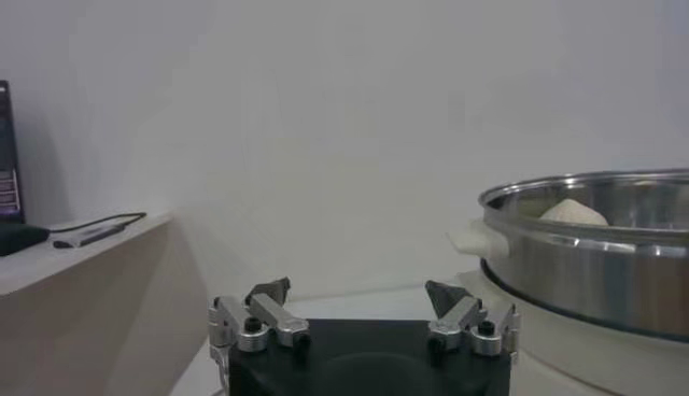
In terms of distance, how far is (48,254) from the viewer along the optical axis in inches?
16.98

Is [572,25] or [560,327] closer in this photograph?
[560,327]

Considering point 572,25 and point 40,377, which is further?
point 40,377

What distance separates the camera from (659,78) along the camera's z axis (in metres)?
0.630

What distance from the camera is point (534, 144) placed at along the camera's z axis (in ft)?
2.153

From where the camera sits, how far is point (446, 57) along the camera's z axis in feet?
2.069

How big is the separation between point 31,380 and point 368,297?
0.740m

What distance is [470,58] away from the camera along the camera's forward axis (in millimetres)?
631

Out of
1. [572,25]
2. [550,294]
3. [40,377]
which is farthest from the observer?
[40,377]

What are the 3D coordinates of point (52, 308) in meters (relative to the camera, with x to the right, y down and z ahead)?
(-0.603, 0.222, 0.718)

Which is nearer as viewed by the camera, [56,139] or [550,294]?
[550,294]

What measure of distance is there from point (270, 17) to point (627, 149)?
695mm

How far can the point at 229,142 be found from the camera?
659 millimetres

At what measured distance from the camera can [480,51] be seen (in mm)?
629

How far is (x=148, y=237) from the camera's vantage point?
2.265 feet

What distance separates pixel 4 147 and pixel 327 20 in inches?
23.00

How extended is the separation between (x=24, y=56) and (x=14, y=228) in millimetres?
362

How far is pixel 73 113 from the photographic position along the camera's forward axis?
652 mm

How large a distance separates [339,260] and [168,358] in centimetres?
42.2

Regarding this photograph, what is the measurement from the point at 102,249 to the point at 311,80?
42.0cm

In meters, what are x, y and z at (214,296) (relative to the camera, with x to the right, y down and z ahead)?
(-0.267, 0.196, 0.715)

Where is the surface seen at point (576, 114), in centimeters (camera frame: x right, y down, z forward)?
(42.4, -15.6, 64.6)

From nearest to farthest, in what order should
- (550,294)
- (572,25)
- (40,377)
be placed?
(550,294)
(572,25)
(40,377)
